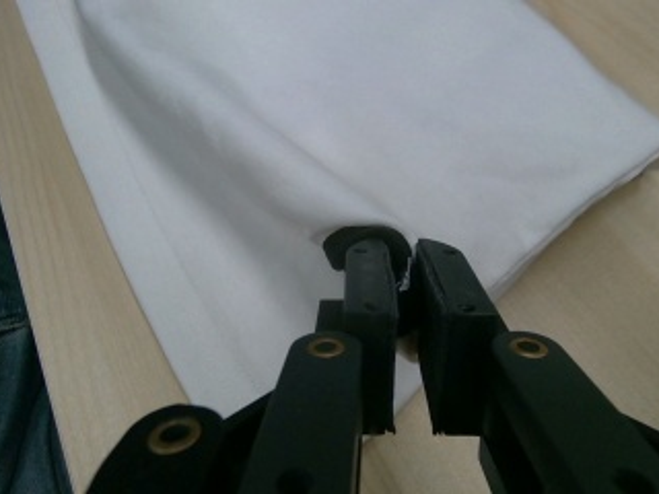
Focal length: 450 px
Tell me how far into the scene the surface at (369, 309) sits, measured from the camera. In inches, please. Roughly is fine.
3 in

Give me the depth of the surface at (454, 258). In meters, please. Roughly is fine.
0.09 m

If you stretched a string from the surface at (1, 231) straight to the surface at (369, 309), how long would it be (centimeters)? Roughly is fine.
24 cm

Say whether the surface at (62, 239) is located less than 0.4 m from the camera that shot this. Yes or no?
yes

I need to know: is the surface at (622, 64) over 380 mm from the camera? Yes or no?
no

